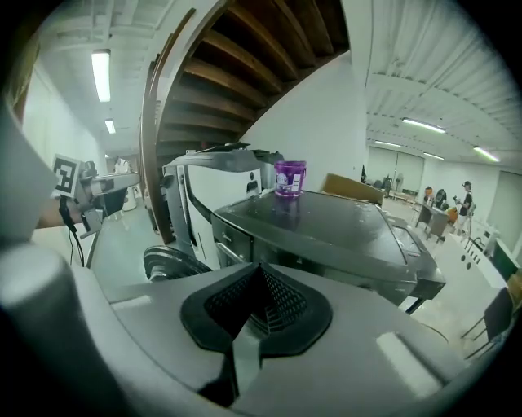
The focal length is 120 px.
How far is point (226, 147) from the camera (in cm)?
71.1
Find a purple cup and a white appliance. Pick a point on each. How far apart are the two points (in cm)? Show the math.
Purple cup: at (290, 173), depth ≈ 55.4 cm
White appliance: at (205, 182), depth ≈ 60.8 cm
Difference in the image plane ≈ 42.9 cm
Depth difference = 60.8 - 55.4 = 5.4 cm
Straight-line distance = sqrt(difference in the image plane^2 + depth difference^2) = sqrt(42.9^2 + 5.4^2) = 43.2 cm
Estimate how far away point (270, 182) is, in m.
1.268
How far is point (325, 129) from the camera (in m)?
1.238
